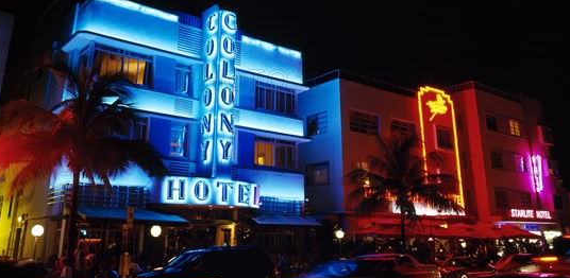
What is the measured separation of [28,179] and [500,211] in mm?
32504

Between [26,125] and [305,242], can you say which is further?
[305,242]

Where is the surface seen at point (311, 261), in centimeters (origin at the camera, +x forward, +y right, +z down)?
(2345, 125, 589)

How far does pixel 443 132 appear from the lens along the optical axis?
36.3 m

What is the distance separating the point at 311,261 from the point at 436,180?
28.7 feet

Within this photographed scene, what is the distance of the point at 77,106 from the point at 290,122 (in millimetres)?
13034

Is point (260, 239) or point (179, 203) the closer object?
point (179, 203)

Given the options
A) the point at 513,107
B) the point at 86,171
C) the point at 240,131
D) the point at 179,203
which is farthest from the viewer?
the point at 513,107

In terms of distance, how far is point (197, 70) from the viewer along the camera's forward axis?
25.3 metres

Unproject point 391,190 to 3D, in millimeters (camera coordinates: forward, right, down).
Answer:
(26262, 5739, 2769)

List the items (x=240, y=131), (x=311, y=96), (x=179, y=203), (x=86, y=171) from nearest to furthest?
(x=86, y=171) < (x=179, y=203) < (x=240, y=131) < (x=311, y=96)

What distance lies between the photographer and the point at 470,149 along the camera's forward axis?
38.0 metres

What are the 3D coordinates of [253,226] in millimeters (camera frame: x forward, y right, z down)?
(24283, -1556, 4352)

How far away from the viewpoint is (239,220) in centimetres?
2452

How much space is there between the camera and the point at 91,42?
22.0 meters

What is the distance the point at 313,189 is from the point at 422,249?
7.44 metres

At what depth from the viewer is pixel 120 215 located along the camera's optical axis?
1918 centimetres

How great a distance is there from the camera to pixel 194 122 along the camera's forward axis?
24226mm

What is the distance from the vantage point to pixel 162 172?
738 inches

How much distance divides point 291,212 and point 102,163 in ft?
39.7

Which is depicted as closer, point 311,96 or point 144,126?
point 144,126

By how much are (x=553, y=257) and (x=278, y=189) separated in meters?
14.1

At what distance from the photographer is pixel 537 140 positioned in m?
43.5
